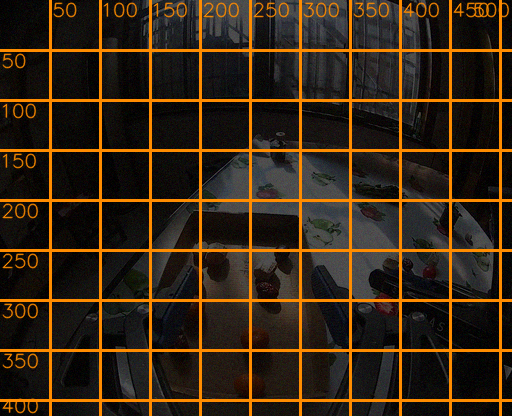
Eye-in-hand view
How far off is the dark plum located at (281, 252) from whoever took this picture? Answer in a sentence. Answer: The dark plum located at (281, 252) lies at roughly 0.312 metres from the camera.
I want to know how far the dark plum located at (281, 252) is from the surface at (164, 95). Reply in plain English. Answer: Straight-line distance, the dark plum located at (281, 252) to the surface at (164, 95): 1.973 metres.
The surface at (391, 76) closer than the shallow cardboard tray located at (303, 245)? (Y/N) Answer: N
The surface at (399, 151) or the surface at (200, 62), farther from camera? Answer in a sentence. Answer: Between the surface at (399, 151) and the surface at (200, 62), the more distant from the lens is the surface at (200, 62).
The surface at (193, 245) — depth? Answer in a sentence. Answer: From the lens, the surface at (193, 245) is about 0.340 metres away.
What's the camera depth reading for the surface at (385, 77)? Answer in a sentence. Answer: From where the picture was taken, the surface at (385, 77) is about 0.994 metres away.
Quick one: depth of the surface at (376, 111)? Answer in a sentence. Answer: Judging by eye, the surface at (376, 111) is 1.142 metres from the camera.
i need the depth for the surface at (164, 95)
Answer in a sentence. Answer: From the lens, the surface at (164, 95) is about 1.579 metres away.
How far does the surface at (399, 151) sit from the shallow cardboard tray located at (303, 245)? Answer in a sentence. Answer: distance from the shallow cardboard tray located at (303, 245) to the surface at (399, 151) is roughly 1.314 metres
